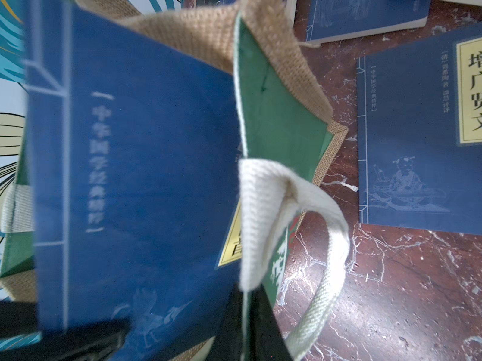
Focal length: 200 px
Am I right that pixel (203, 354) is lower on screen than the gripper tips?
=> Yes.
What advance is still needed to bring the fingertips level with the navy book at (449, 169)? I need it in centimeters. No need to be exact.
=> Still 12 cm.
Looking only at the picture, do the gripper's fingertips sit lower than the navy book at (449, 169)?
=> Yes.
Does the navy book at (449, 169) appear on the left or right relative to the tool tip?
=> Confirmed: right.
